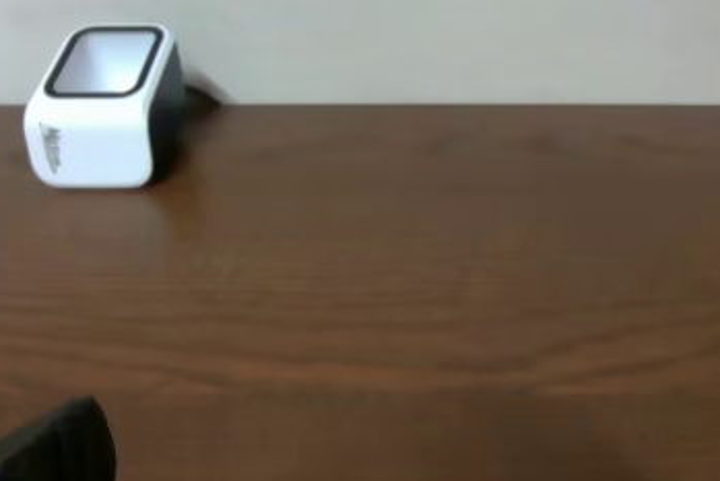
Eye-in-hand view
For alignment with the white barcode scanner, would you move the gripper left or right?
Left.
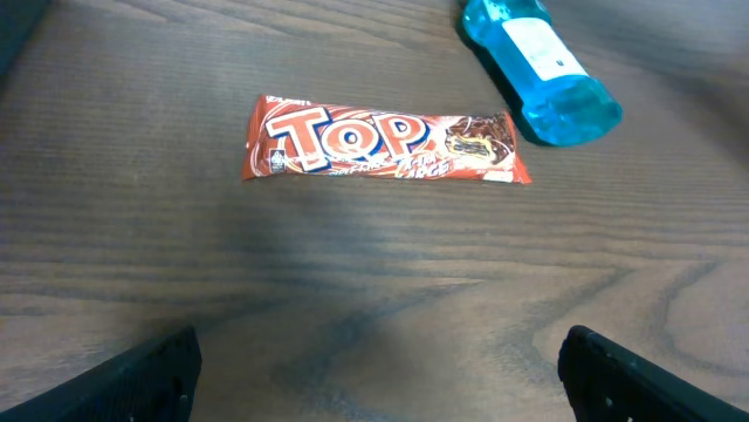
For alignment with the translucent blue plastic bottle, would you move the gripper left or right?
Right.
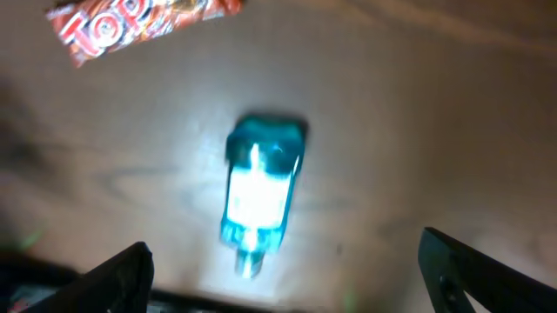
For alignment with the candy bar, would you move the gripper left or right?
Left.
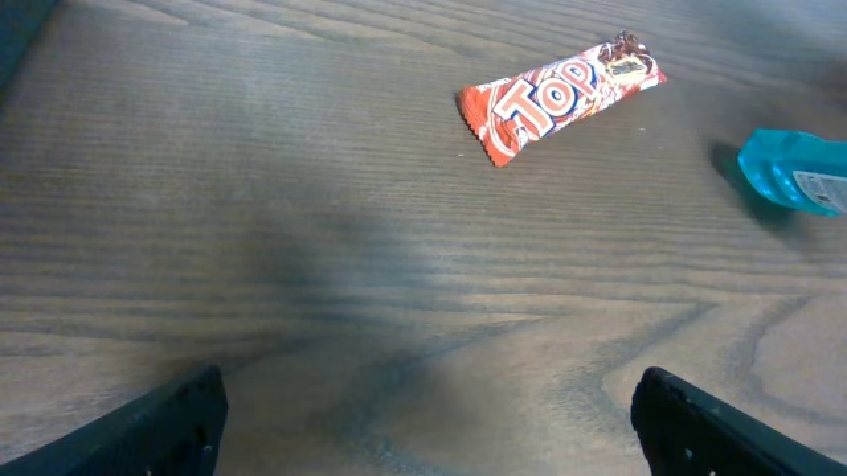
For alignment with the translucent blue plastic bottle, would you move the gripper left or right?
Right.
